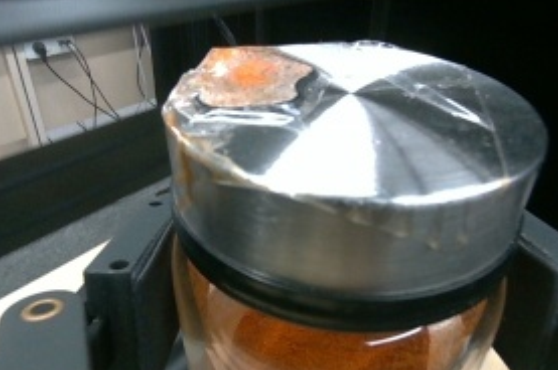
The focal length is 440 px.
breadth of the silver metal lid (millimeters)	53
